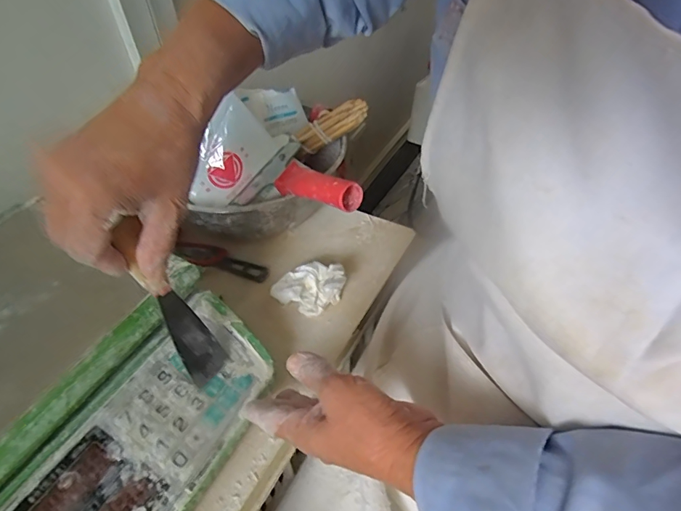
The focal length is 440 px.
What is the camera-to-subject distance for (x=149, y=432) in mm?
333

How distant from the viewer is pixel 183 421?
34.5cm

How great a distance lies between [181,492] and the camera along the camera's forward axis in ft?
1.075

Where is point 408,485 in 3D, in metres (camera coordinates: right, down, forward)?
(0.038, 0.128, 0.247)

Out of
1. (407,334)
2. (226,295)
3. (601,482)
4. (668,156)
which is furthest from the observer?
(226,295)

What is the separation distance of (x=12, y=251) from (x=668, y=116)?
47.9 cm

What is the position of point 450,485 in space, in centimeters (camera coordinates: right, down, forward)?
(5.6, 11.7, 22.6)

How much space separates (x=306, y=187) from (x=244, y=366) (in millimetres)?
178

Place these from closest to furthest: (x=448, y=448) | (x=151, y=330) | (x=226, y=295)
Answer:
(x=448, y=448) → (x=151, y=330) → (x=226, y=295)

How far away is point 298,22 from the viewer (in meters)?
0.311

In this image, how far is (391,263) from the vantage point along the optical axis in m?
0.520

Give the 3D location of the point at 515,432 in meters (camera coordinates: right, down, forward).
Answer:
(0.097, 0.098, 0.246)

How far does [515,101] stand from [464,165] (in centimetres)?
3.8

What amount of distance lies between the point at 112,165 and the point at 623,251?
0.246 m

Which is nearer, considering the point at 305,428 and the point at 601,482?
the point at 601,482

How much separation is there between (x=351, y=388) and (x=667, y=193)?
194 millimetres

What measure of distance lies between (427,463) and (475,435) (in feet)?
0.104

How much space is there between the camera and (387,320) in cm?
42.1

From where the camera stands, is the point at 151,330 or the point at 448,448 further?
the point at 151,330

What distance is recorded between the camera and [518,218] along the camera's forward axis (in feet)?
0.607

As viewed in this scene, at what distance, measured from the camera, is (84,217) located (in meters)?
0.239

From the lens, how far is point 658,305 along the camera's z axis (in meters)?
0.157

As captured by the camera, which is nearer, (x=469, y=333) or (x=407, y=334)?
(x=469, y=333)
